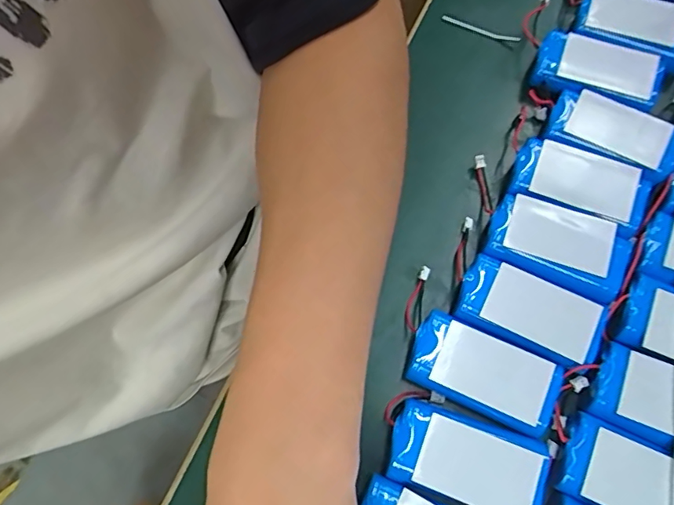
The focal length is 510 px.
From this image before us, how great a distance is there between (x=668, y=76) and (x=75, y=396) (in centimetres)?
42.4

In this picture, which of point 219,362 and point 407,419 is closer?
point 407,419

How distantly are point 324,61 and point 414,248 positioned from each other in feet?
0.356

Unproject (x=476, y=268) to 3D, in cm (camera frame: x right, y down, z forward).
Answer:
(7.0, 0.8, 25.5)

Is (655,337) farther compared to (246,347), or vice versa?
(655,337)

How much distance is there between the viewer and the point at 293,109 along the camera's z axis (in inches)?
9.61

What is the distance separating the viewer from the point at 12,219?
0.238 m

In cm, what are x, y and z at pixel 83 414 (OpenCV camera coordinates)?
(-17.5, 11.2, 35.4)

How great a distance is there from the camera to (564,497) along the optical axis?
0.225m

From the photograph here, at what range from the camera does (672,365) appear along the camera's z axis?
0.760 feet

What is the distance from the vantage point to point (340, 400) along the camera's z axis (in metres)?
0.187

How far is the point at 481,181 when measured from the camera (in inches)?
11.31

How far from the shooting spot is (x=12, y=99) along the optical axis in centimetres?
19.7

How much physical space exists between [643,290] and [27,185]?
294mm

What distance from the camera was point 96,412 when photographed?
360 mm

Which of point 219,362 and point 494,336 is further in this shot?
point 219,362

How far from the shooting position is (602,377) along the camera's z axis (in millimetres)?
234

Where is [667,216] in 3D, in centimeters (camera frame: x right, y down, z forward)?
(16.7, -1.8, 25.8)

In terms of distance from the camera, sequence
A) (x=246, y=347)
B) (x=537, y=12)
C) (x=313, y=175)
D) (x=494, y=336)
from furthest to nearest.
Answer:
(x=537, y=12) → (x=494, y=336) → (x=313, y=175) → (x=246, y=347)

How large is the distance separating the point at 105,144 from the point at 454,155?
19.6cm

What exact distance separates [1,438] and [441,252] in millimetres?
288

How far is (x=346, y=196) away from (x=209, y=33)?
0.119m

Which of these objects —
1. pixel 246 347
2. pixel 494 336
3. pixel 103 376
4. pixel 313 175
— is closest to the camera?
pixel 246 347
